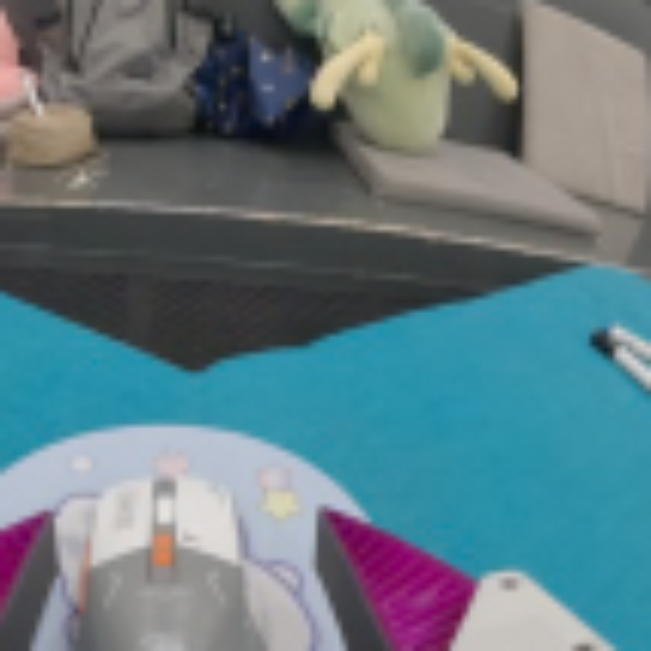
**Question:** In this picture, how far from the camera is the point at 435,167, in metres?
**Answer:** 0.916

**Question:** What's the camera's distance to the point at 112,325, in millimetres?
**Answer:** 672

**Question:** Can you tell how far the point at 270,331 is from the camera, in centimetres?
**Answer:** 71.3

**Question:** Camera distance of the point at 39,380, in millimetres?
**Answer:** 302

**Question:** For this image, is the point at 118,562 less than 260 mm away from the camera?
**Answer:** Yes

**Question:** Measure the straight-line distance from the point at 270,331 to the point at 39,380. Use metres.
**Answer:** 0.425

